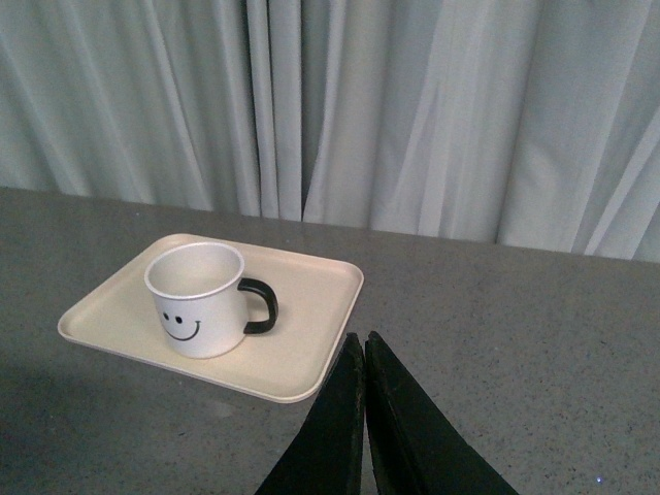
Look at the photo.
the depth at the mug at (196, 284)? Its depth is about 0.447m.
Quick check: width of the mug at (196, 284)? Around 0.091m, I'd say.
